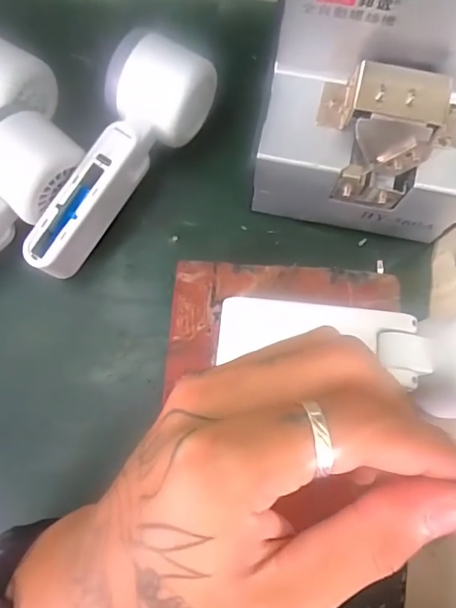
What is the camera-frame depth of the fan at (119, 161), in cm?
31.0
